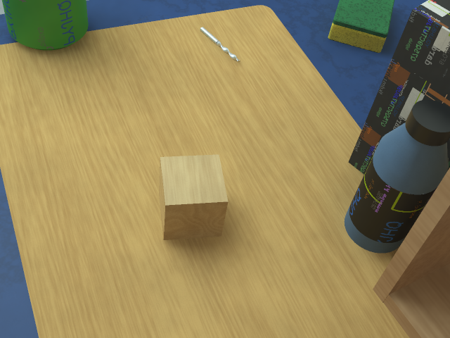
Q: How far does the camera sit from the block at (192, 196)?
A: It's 0.413 m away.
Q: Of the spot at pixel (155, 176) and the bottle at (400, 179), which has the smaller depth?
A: The bottle at (400, 179) is closer to the camera.
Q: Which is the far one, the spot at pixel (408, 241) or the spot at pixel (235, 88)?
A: The farther one is the spot at pixel (235, 88).
